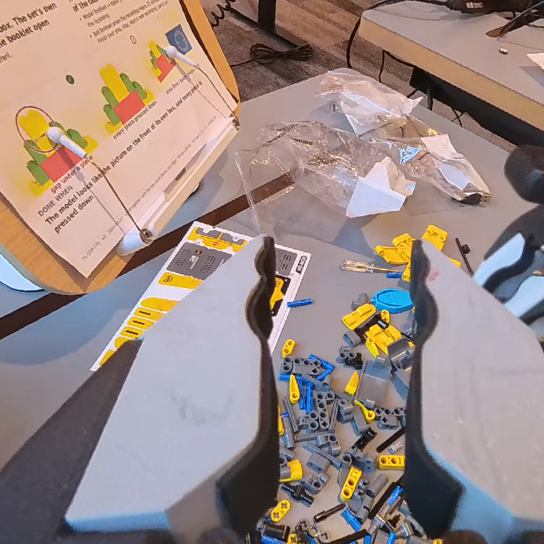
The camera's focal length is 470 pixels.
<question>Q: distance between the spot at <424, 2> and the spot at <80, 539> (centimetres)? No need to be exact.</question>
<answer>Close to 98 cm.</answer>
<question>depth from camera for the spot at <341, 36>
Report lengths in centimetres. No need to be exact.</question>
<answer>It's roughly 258 cm from the lens.</answer>
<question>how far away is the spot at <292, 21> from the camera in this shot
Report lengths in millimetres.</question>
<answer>About 2643 mm from the camera.</answer>
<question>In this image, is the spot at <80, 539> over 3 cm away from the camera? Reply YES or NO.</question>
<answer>YES</answer>
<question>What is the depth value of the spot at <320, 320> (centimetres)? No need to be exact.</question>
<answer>Maybe 44 cm.</answer>
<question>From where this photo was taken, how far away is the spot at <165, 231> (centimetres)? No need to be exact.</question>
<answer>Depth: 51 cm.</answer>
